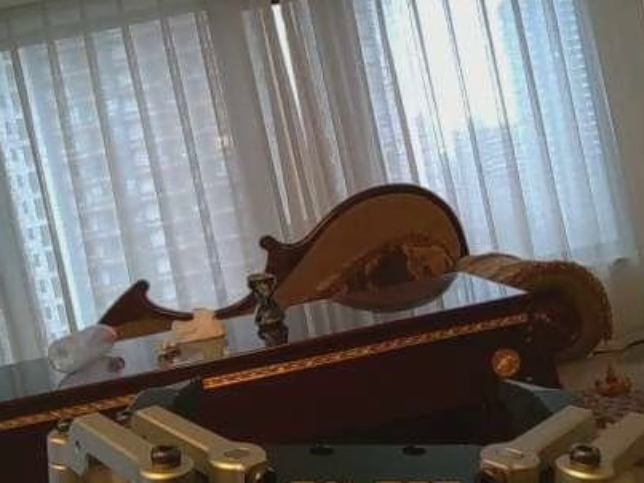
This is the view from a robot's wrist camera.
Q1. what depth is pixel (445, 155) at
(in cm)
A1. roughly 315.3 cm

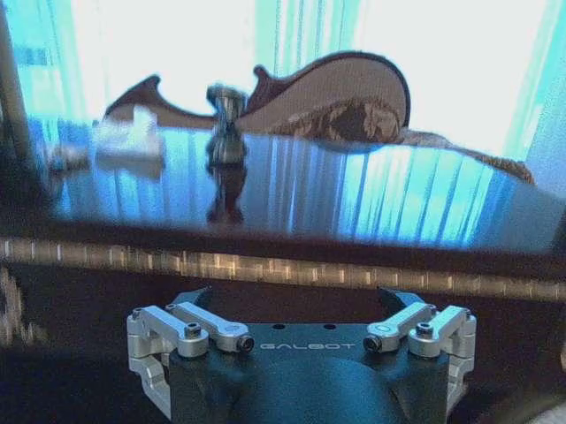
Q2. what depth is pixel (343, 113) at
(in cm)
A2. roughly 154.2 cm

